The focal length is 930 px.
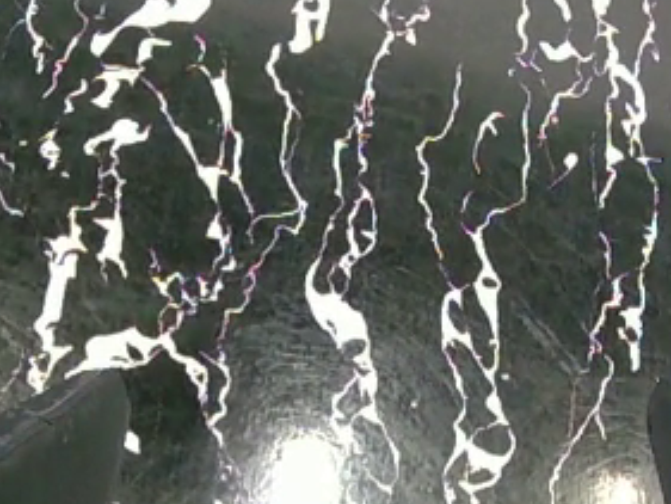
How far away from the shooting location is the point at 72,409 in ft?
0.43

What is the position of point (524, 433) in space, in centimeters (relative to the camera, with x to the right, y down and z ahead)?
(7.5, 7.2, 36.2)

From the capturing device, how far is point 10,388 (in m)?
0.32

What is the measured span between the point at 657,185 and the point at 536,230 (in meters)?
0.06

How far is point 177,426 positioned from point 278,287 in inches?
2.42

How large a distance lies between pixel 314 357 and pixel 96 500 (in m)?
0.21

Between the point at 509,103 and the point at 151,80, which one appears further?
the point at 509,103

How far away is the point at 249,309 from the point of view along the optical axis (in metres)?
0.34

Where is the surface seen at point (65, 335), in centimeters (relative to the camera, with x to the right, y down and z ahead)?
(-9.3, 2.9, 32.7)

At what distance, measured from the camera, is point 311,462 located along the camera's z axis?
340 mm

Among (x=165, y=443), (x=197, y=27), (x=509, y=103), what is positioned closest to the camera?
(x=165, y=443)

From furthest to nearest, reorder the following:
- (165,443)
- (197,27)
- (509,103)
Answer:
(509,103) > (197,27) > (165,443)

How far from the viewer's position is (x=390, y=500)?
13.58 inches

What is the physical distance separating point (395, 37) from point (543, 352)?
140 mm

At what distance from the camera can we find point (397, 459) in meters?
0.35

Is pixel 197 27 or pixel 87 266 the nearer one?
pixel 87 266

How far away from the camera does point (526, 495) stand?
0.36m

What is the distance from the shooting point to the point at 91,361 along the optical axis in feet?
1.07

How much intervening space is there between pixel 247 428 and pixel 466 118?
0.15 meters

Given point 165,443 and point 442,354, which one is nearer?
point 165,443

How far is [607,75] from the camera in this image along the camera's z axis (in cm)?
40.0

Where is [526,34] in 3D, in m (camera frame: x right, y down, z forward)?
(0.081, -0.092, 0.393)

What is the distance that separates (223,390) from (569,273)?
0.488 feet
